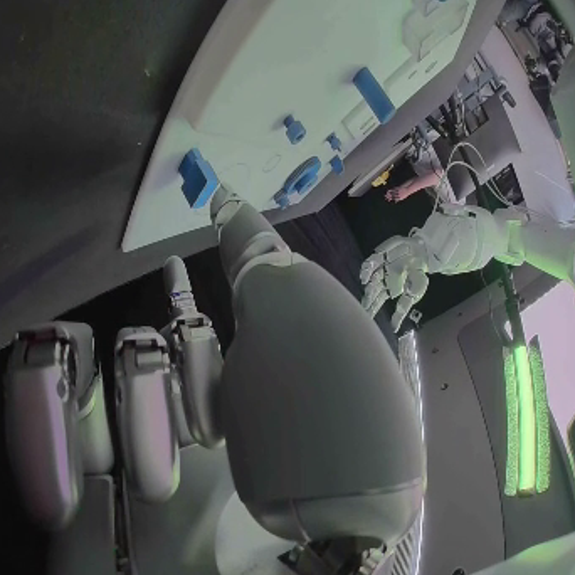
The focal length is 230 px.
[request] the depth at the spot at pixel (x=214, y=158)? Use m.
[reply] 0.153 meters
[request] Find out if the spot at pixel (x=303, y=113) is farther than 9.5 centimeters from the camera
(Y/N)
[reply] Y
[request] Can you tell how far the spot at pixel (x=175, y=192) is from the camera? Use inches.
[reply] 6.0 inches
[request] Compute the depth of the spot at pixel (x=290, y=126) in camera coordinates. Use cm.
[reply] 14.7 centimeters
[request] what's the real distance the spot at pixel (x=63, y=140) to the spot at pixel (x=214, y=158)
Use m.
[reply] 0.106 meters
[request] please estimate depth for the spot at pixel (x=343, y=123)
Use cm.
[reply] 25.2 centimeters
